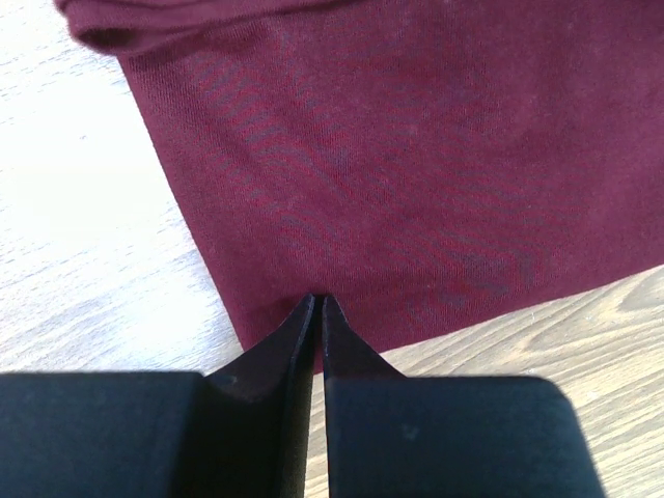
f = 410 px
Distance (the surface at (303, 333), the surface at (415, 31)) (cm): 9.7
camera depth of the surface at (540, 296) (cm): 16.2
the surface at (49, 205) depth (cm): 13.2
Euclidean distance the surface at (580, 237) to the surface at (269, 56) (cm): 13.2
